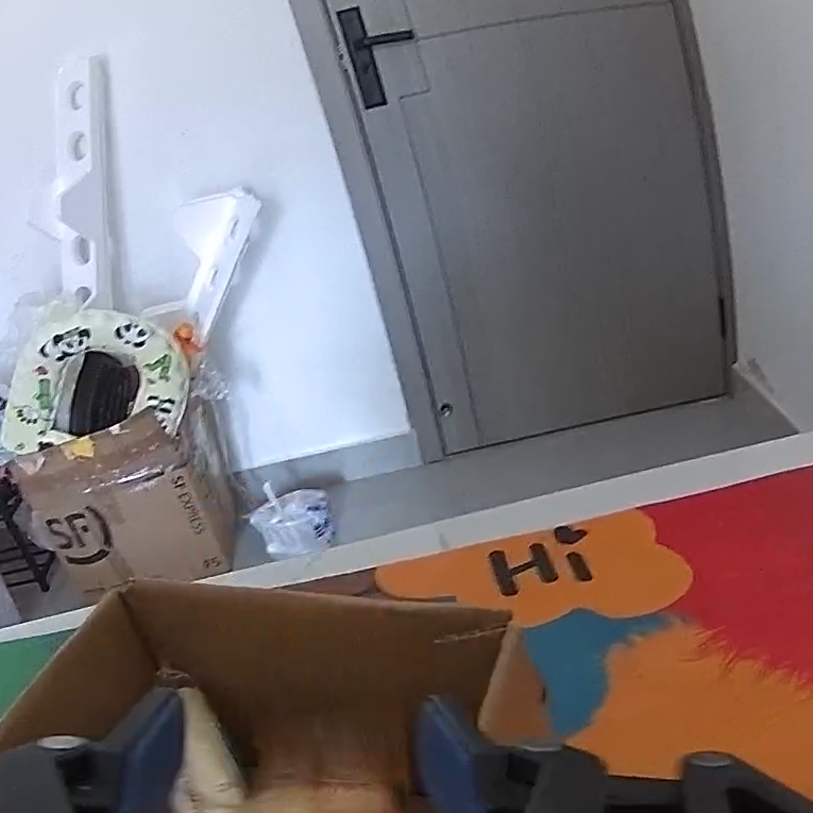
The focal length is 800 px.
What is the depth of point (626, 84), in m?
1.490
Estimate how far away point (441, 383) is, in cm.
190.9
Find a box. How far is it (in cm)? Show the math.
Location: (130, 501)
Edge pixels: (34, 531), (229, 480)
Span in the image = √((229 − 34)² + (531 − 480)²) = 202 px
True span ≈ 47.9 cm
Depth = focal length × true span / span in the image = 800 × 47.9 / 202 = 189.7 cm
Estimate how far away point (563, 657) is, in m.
0.348
